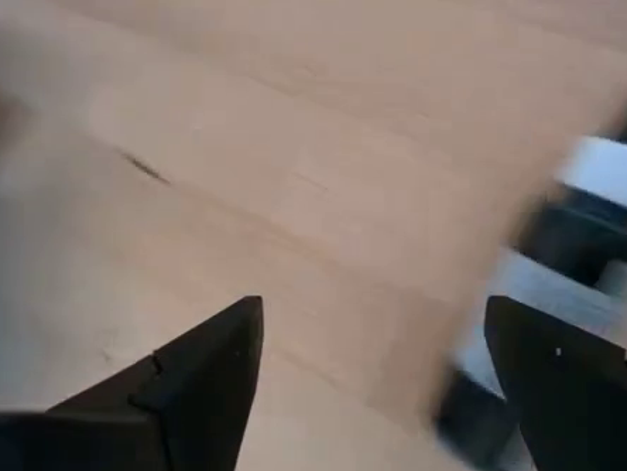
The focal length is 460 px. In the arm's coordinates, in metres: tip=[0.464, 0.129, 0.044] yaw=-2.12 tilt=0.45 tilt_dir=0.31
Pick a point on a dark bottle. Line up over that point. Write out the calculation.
Dark bottle: pixel (579, 255)
Going straight down, the gripper lands at: (420, 279)
Offset right in the image ≈ 0.045 m
Offset up in the image ≈ 0.014 m
Image right, in the arm's axes = (cos(yaw), sin(yaw)) = (cos(-2.12), sin(-2.12)) = (-0.522, -0.853)
Image up, in the arm's axes = (-sin(yaw), cos(yaw)) = (0.853, -0.522)
Move = offset right × image right + offset up × image up = 0.045 × (-0.522, -0.853) + 0.014 × (0.853, -0.522) = (-0.012, -0.046) m
Goal = tip + move = (0.464, 0.129) + (-0.012, -0.046) = (0.452, 0.083) m
Distance to move = √((-0.012)² + (-0.046)²) = 0.048 m
Lined up already (within 0.02 m)? 0.048 ≥ 0.02, so no
